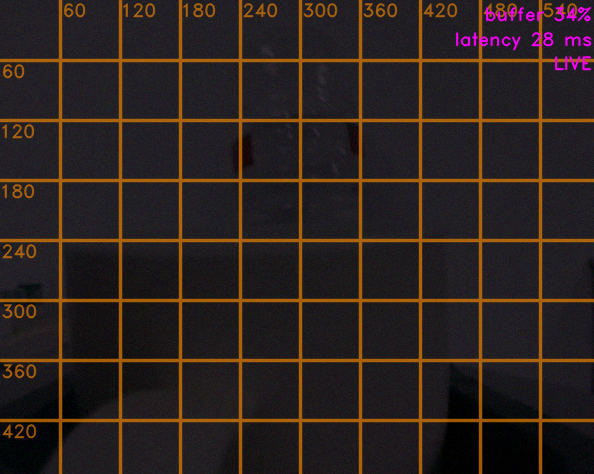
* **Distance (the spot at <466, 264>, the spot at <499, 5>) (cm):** 81
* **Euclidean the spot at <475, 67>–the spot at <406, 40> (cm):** 21
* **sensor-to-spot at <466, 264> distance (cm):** 82
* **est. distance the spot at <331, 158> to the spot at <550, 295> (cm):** 78
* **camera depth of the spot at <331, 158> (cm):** 53
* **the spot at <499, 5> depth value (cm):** 83
